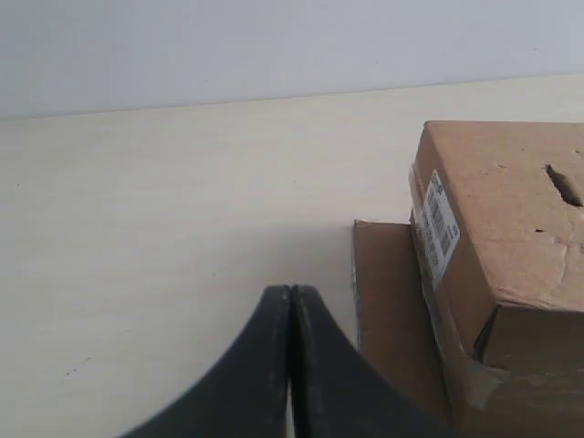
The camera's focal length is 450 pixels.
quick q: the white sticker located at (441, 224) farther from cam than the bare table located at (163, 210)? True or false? false
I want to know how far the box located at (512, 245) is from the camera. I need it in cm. 23.7 centimetres
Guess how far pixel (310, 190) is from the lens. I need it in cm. 46.9 centimetres
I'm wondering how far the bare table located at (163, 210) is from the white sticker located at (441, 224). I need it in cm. 27.2 centimetres
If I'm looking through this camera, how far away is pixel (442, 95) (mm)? 659 millimetres
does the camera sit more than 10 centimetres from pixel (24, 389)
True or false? true
